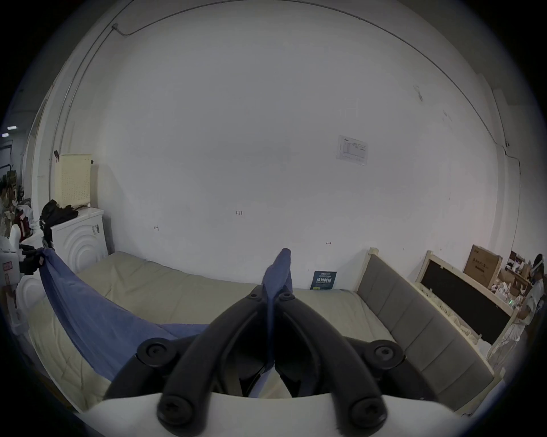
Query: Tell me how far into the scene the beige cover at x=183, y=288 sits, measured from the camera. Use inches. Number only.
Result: 32.4
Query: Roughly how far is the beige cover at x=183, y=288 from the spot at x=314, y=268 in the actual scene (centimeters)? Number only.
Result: 84.4
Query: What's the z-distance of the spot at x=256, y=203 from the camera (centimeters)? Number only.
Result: 89.5
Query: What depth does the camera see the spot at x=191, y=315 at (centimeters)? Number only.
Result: 64.5
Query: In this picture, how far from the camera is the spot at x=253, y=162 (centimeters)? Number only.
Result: 83.4
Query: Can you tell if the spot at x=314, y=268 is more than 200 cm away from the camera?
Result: no
